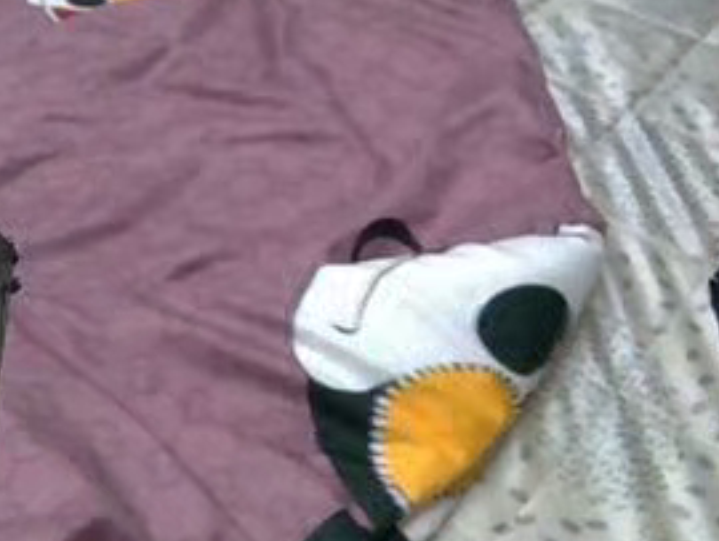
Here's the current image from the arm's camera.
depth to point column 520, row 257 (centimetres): 46.3
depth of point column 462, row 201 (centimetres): 52.5
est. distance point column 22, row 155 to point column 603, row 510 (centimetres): 32.6
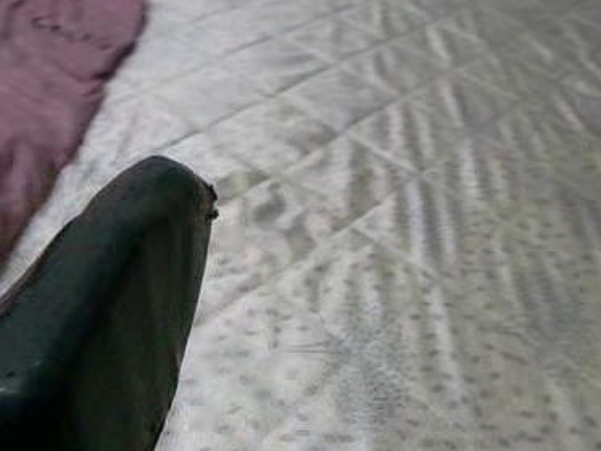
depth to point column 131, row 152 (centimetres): 64.1
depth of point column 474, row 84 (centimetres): 74.8
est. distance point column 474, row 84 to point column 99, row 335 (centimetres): 74.0
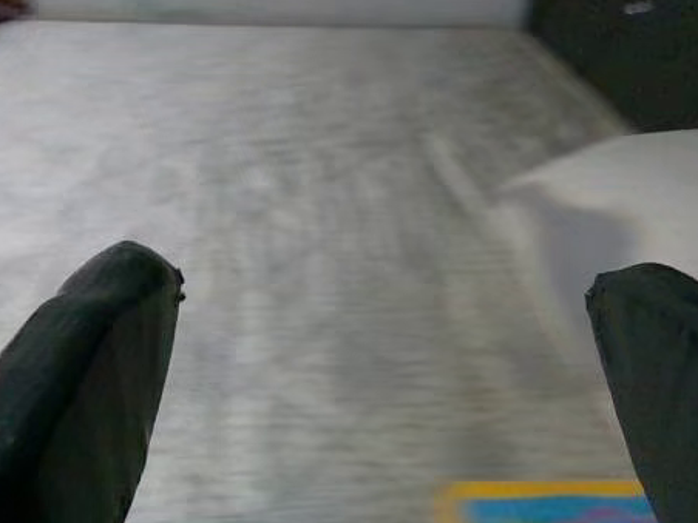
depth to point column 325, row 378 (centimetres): 55.6
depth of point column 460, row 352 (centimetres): 59.5
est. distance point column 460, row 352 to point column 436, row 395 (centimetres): 6.2
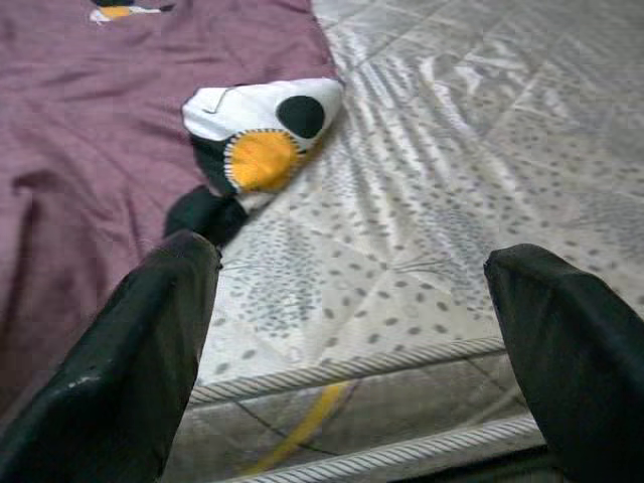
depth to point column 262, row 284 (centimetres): 29.4
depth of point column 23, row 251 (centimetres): 19.6
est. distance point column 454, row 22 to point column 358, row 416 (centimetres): 62.5
